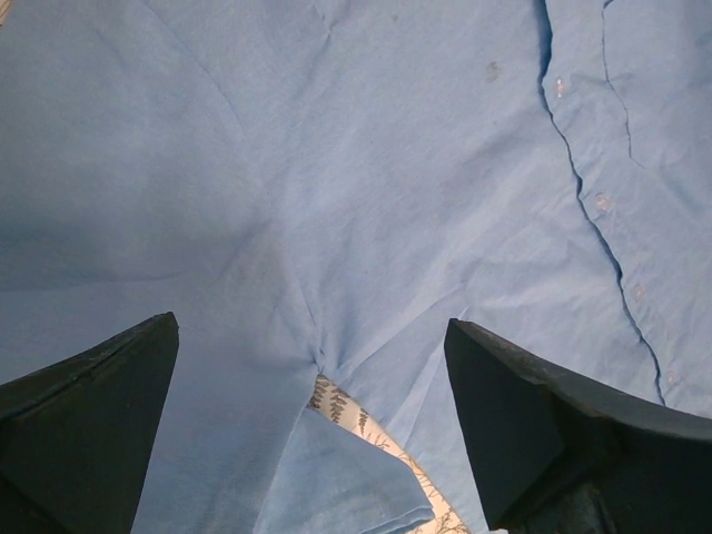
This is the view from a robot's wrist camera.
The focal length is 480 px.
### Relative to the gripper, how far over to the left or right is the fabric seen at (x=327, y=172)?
Compared with the fingertips, the fabric seen at (x=327, y=172) sits off to the side by 0.3 in right.

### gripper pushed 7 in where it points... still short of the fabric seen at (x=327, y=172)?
nope

